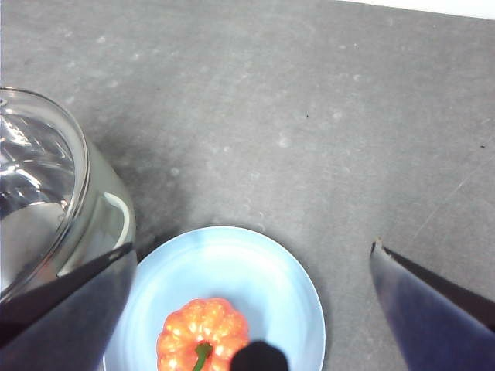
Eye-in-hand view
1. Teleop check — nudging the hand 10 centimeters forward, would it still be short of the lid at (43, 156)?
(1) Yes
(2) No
(1) Yes
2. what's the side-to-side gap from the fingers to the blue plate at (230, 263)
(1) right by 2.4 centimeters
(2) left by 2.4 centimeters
(2) left by 2.4 centimeters
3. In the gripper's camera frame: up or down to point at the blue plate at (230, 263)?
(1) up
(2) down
(2) down
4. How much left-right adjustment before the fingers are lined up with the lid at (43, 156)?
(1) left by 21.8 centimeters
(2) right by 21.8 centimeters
(1) left by 21.8 centimeters
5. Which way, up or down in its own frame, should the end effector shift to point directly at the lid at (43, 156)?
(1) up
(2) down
(2) down
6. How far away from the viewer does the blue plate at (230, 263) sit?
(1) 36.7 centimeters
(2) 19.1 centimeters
(1) 36.7 centimeters
